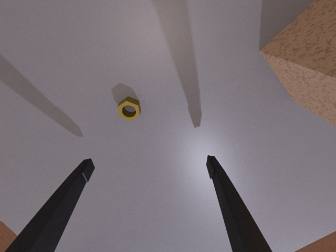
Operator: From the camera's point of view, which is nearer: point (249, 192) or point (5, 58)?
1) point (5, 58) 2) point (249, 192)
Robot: 1
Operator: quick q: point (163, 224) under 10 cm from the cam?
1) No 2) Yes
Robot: 1
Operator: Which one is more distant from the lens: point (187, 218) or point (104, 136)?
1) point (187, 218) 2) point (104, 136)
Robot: 1
